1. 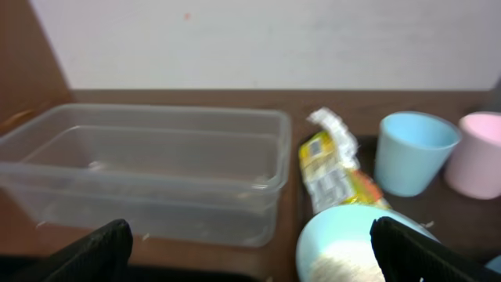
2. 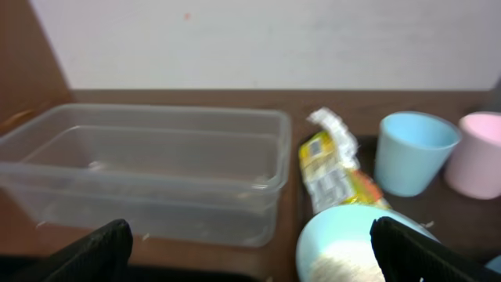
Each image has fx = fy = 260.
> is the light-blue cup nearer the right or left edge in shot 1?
Right.
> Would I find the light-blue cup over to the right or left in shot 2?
Right.
